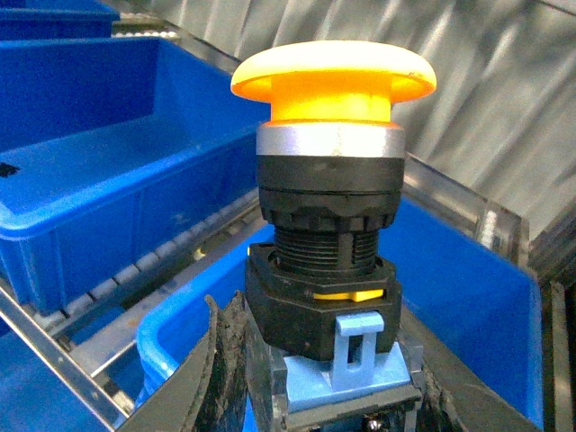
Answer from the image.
I want to know how far the yellow button at [322, 80] is from the camera.
It's roughly 6.6 centimetres from the lens.
What's the real length of the yellow button at [322, 80], longest dimension?
It comes to about 4.1 centimetres.
